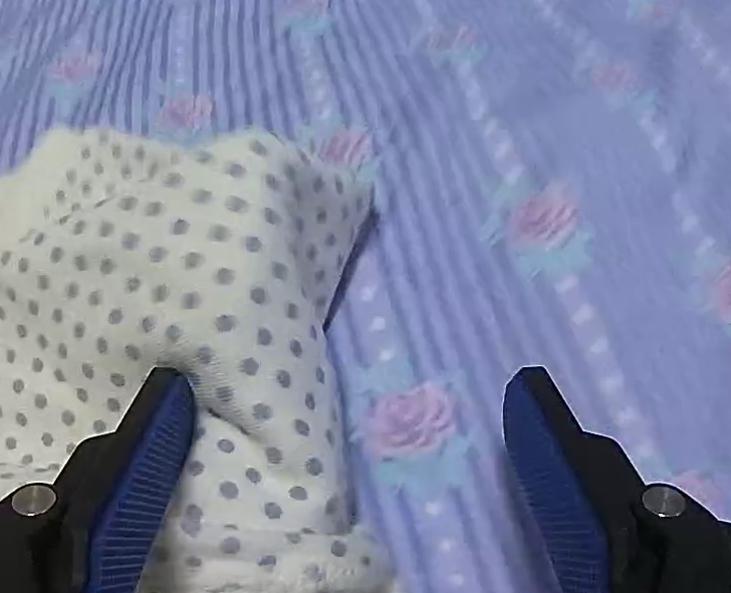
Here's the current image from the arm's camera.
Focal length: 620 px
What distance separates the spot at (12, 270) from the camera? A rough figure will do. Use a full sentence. The spot at (12, 270) lies at roughly 6 in from the camera.
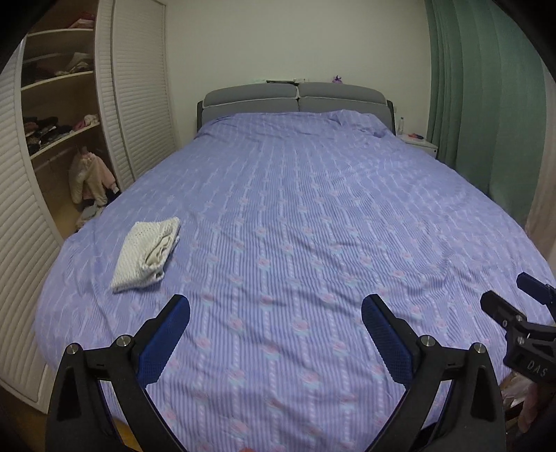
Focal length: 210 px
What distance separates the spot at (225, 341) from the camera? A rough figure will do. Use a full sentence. The spot at (225, 341) lies at roughly 12 in from the camera.
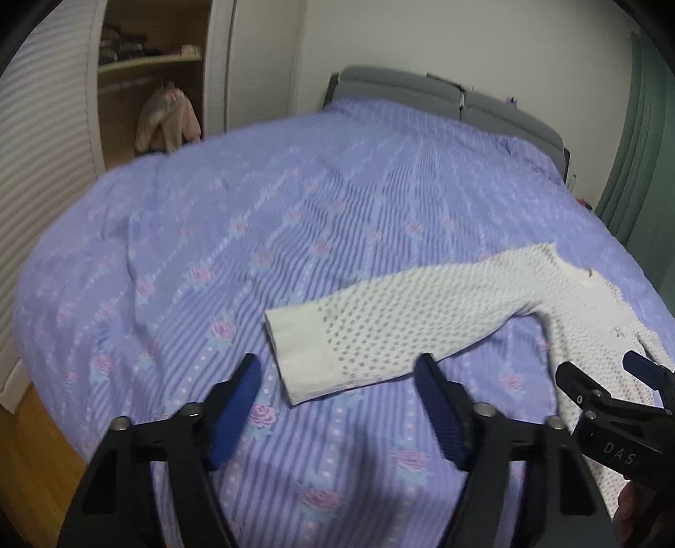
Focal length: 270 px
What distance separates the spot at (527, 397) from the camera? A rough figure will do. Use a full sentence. The spot at (527, 397) lies at roughly 7 in from the camera.
